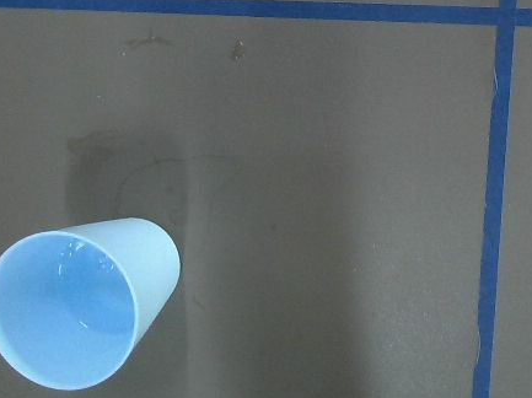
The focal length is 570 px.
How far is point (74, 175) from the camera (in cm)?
35.1
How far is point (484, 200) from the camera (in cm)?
33.1
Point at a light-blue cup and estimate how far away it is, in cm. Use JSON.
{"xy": [74, 294], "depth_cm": 32.5}
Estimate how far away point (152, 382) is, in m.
0.356
